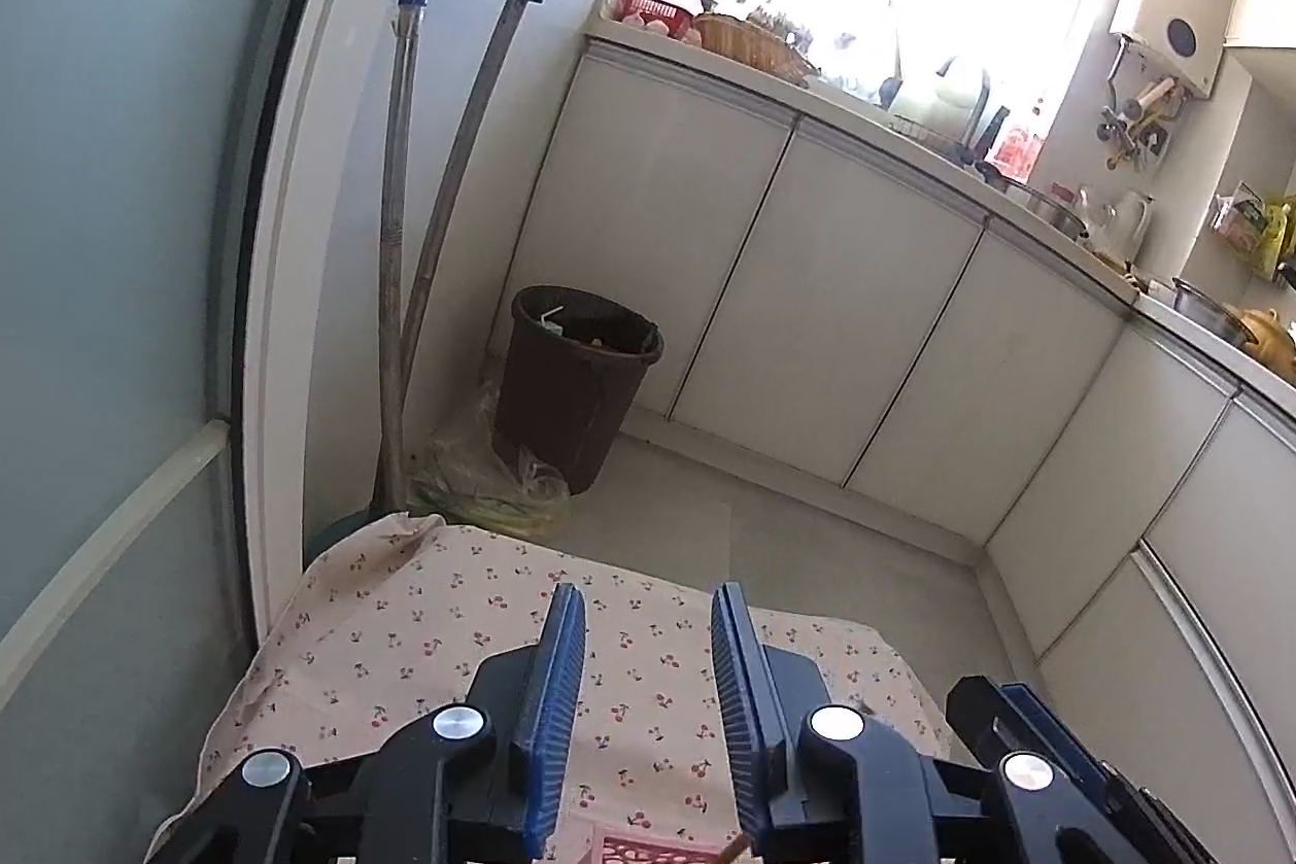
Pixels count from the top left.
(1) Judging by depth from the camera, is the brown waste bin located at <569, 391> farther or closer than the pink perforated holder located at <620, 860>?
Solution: Farther
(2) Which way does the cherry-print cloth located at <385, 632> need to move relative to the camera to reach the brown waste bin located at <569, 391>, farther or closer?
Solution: Farther
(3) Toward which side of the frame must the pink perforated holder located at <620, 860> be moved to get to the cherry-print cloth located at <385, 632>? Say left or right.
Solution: Left
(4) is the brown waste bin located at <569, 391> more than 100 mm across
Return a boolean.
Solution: True
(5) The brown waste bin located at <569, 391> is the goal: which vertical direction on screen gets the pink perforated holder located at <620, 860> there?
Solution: Up
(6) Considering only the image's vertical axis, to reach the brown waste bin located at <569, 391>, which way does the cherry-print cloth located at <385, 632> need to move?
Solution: Up
